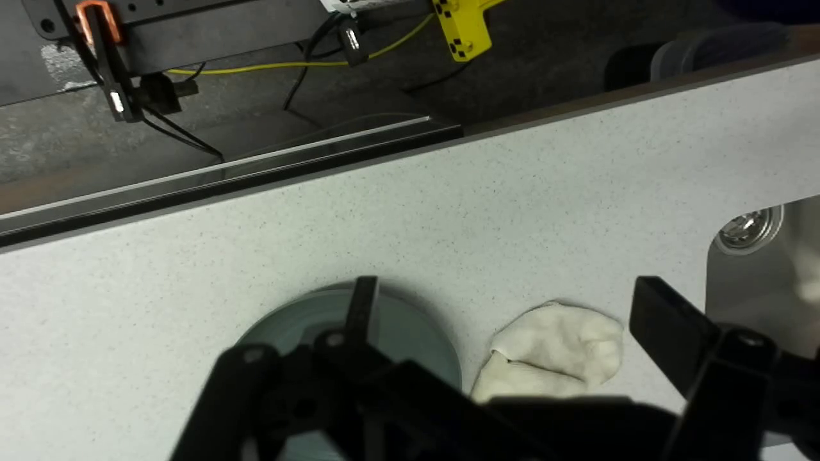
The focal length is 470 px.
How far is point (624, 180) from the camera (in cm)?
48.0
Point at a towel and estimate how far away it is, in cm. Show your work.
Position in the image: (556, 349)
Edge pixels: (490, 354), (621, 345)
Size in the image = sqrt((621 - 490)**2 + (354 - 345)**2) = 131 px
Actual size ~ 15.9 cm
Distance = focal length * actual size / size in the image = 470 * 15.9 / 131 = 57.0 cm
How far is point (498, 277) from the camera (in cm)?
50.2
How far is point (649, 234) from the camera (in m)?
0.51
